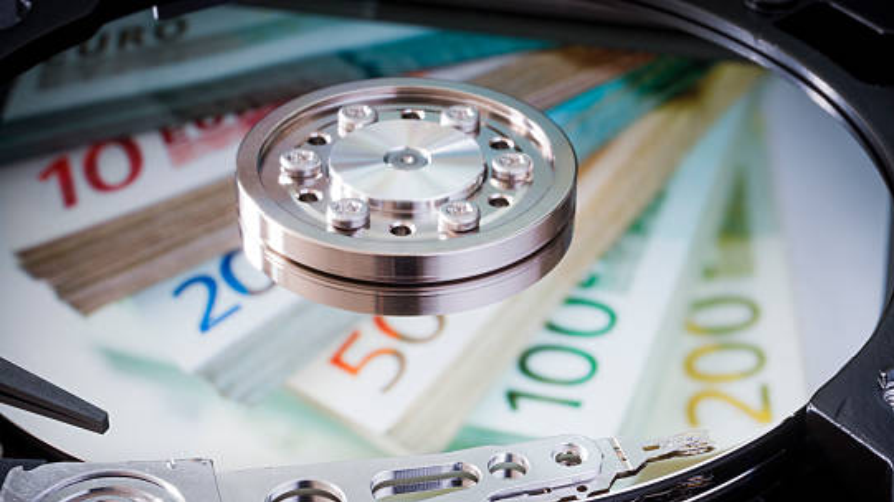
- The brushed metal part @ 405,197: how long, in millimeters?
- ~33 millimeters
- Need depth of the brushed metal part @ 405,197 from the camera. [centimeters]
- ~19.2 centimeters
